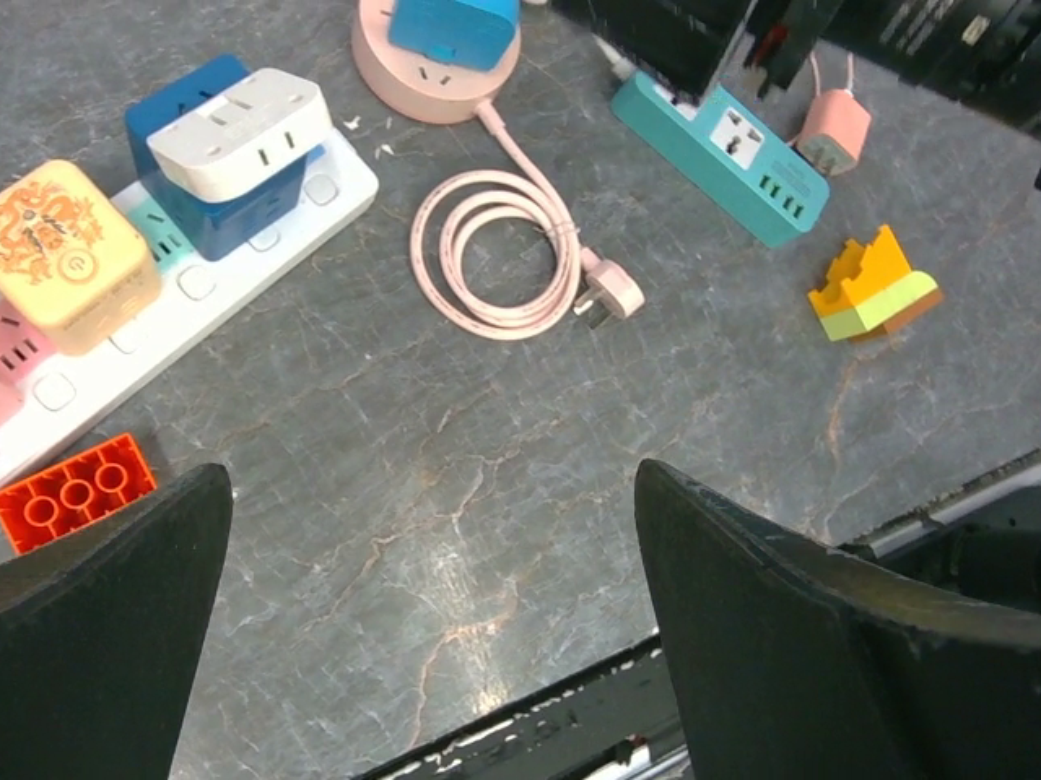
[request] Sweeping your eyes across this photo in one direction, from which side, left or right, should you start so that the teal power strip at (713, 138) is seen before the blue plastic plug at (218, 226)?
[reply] Right
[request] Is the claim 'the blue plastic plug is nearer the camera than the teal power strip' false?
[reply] No
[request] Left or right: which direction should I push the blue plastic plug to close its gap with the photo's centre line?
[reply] Right
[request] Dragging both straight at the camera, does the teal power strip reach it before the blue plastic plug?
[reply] No
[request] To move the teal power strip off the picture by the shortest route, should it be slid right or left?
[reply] Right
